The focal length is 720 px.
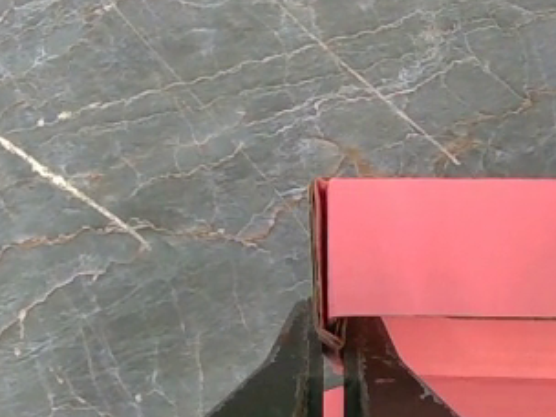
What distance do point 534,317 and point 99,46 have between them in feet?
0.55

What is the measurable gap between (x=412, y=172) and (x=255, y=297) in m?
0.06

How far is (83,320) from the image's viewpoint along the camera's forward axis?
20.0cm

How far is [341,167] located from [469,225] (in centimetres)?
9.5

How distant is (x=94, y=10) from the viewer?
0.758 feet

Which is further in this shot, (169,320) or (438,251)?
(169,320)

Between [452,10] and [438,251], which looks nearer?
[438,251]

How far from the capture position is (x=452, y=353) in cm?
17.9

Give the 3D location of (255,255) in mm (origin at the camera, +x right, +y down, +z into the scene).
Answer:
(-6, 13, 198)

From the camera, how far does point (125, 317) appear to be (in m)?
0.20

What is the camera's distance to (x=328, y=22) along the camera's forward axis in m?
0.22

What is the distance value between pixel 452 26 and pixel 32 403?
0.16m

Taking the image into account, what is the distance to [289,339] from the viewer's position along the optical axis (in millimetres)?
126

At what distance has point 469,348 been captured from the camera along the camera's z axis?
0.18 meters

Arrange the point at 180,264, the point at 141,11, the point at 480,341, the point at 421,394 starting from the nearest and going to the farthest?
the point at 421,394 < the point at 480,341 < the point at 180,264 < the point at 141,11

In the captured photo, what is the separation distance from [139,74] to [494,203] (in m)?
0.14

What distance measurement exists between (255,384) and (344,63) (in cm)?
13.1

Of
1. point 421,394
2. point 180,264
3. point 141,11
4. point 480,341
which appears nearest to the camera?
point 421,394

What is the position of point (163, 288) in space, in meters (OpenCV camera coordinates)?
(-0.031, 0.022, 0.199)

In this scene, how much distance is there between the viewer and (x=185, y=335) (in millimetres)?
194

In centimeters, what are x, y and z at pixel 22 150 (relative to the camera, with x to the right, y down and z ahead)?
(-7.5, -1.7, 22.0)

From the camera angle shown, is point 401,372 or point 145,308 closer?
point 401,372

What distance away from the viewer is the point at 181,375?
7.51 inches
